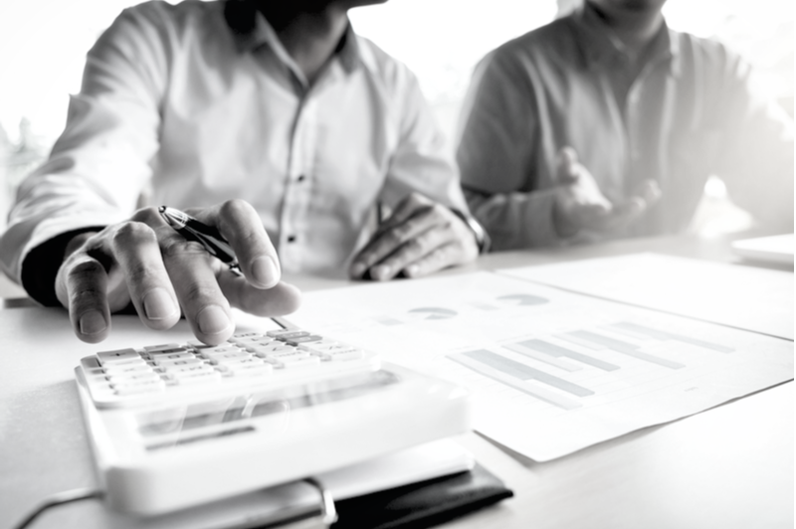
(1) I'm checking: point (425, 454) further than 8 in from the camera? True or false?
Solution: true
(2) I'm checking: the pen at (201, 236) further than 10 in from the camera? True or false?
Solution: true
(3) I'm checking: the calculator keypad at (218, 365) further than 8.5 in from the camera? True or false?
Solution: true
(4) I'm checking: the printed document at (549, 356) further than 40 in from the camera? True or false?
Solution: false
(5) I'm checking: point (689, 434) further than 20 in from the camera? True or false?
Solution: false
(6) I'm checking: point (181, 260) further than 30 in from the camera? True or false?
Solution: false
